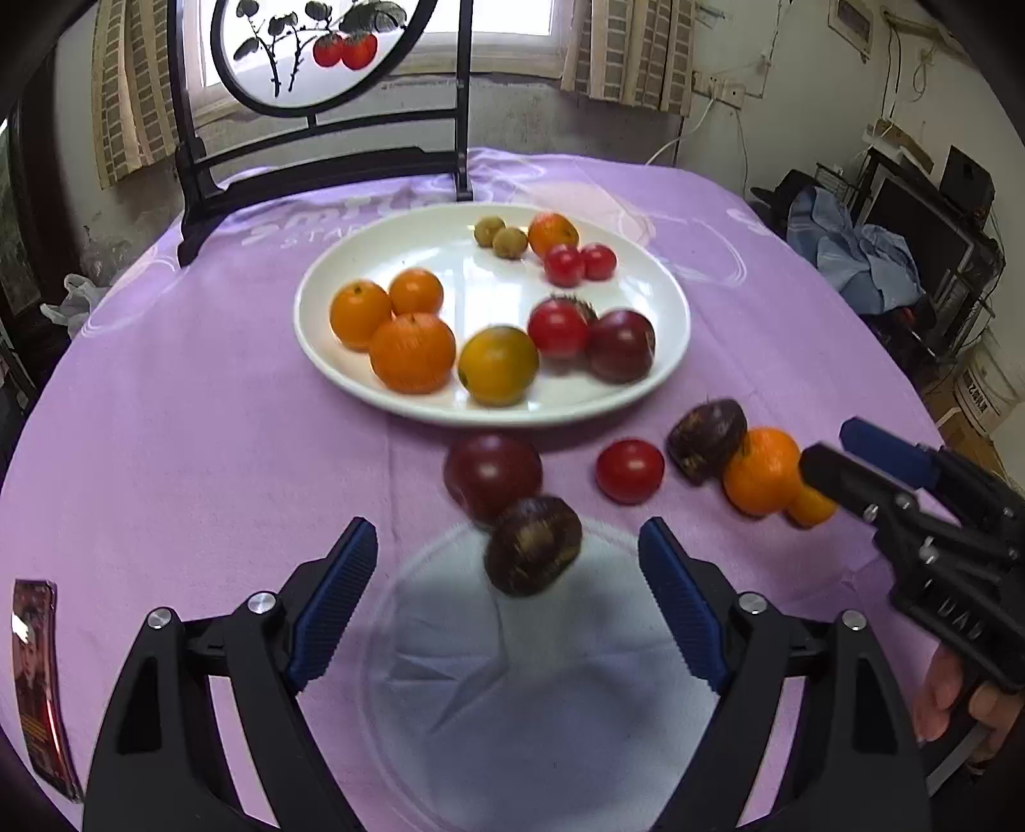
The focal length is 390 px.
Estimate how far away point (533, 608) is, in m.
0.149
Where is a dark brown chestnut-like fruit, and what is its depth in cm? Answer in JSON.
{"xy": [533, 544], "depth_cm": 13.2}
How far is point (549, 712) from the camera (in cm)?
12.2
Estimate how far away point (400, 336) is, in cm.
18.2
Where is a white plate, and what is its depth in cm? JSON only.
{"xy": [359, 358], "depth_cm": 21.4}
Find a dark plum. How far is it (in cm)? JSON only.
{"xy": [493, 475], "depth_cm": 14.9}
